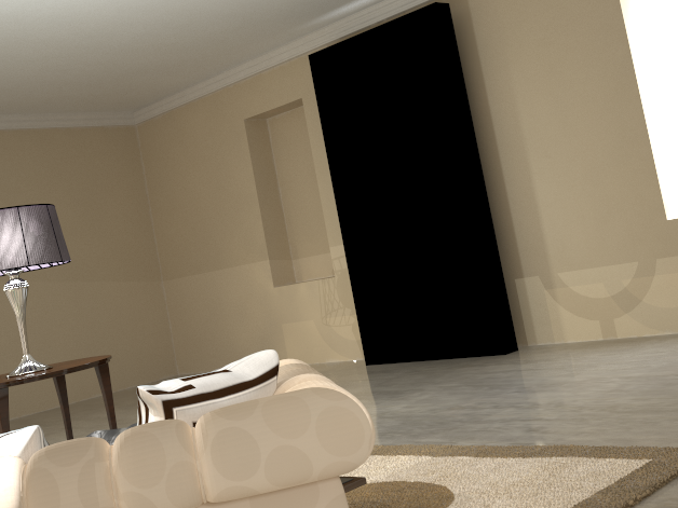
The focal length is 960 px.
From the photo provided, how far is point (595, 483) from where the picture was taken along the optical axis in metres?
2.60

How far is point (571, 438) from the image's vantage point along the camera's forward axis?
3.23m

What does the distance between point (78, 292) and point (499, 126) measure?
3.99m

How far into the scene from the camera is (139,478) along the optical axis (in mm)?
1337

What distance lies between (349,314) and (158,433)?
555cm

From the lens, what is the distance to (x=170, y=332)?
28.0 ft

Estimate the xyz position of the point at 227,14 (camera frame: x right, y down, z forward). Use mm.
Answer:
(-701, -1501, 5918)

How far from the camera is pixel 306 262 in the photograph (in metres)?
7.52

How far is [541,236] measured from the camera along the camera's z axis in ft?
18.5

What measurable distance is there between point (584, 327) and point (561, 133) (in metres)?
1.13

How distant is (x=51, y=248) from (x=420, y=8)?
3.09 metres

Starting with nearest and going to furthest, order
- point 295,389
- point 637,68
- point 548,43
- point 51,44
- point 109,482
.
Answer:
point 109,482 < point 295,389 < point 637,68 < point 548,43 < point 51,44

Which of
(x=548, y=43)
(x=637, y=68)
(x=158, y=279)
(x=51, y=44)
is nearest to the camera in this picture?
(x=637, y=68)

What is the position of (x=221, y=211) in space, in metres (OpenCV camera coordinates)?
(-0.95, -0.35, 7.83)

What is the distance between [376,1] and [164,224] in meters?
3.16

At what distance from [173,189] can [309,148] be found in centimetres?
155

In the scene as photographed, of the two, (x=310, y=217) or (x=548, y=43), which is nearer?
(x=548, y=43)

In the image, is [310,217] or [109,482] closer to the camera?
[109,482]

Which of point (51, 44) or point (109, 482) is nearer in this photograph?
point (109, 482)

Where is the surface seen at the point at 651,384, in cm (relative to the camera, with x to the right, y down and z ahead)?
(126, 53, 387)

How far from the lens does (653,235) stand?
16.8 feet

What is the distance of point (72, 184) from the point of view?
26.5 feet

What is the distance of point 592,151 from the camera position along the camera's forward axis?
5324 mm
